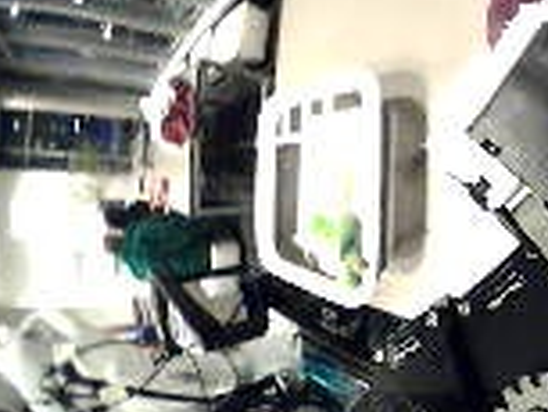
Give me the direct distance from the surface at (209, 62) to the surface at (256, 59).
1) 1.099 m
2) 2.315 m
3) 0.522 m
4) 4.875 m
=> 3
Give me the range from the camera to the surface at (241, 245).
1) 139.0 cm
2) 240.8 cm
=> 2
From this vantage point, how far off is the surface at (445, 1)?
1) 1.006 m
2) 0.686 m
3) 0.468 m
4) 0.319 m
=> 4
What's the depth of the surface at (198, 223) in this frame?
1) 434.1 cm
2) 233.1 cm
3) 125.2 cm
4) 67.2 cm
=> 2
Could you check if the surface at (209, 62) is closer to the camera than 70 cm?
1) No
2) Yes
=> 1
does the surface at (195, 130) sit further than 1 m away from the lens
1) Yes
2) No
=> 1
